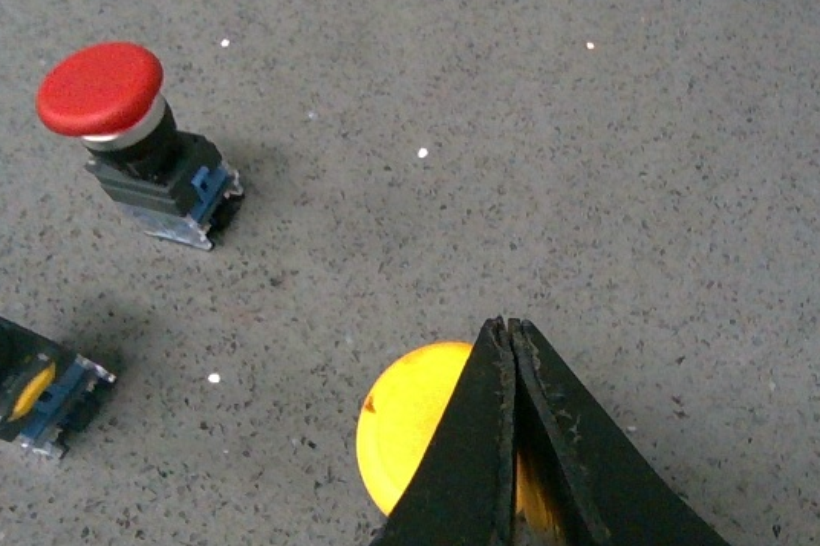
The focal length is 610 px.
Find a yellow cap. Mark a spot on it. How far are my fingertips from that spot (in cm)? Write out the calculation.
Where the fingertips would meet: pixel (484, 338), depth ≈ 10.0 cm
Yellow cap: pixel (407, 425), depth ≈ 12.2 cm
Ahead = object depth − fingertip depth = 12.2 − 10.0 = 2.2 cm
Right of the fingertips ≈ -1.4 cm
Down from the fingertips ≈ 2.3 cm
Distance = √(ahead² + right² + down²) = √(2.2² + (-1.4)² + 2.3²) = 3.5 cm
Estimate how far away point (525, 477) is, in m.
0.08
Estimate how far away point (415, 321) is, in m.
0.22
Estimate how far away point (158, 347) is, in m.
0.22
